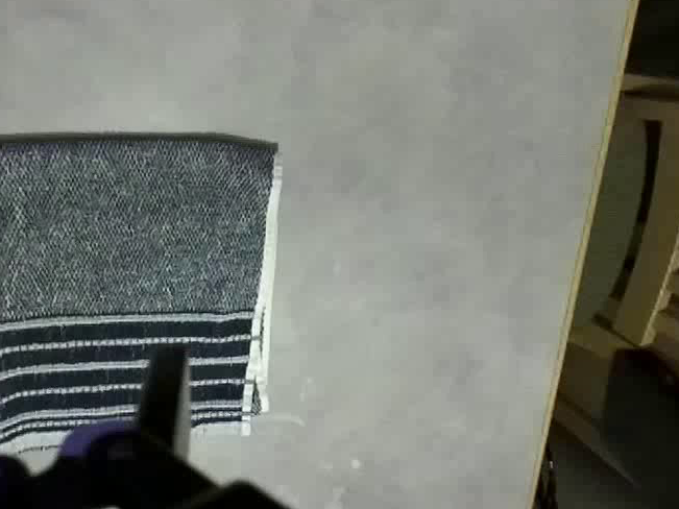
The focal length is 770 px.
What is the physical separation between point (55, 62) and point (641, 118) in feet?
2.64

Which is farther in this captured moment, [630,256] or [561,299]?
[630,256]

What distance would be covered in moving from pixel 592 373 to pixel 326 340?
27.15 inches

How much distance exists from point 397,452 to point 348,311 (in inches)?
6.44

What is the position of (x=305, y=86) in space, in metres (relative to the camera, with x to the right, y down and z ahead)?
(-0.026, -0.124, 0.570)

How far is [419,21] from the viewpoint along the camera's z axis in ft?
1.93

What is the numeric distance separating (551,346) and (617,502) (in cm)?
54.7

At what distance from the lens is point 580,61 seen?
65.1 centimetres

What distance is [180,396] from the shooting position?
5.20 inches

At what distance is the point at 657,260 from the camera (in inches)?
42.65

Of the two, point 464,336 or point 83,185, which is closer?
point 83,185

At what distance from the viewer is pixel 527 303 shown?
714 millimetres

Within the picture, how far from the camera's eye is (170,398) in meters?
0.13

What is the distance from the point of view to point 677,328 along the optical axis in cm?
107.7

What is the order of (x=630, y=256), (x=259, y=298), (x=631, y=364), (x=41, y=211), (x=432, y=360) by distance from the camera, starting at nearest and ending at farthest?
(x=631, y=364), (x=41, y=211), (x=259, y=298), (x=432, y=360), (x=630, y=256)

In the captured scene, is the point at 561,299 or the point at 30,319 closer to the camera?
the point at 30,319

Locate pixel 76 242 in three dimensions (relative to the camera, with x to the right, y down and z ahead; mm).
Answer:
(-190, -9, 538)

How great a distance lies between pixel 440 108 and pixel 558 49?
0.11 metres

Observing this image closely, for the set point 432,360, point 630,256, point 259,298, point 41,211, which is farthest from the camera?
point 630,256

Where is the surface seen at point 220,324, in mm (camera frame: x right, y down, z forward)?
(-94, 56, 597)

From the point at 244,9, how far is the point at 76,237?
19.9 centimetres

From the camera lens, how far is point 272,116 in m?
0.57

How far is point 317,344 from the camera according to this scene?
0.65 metres
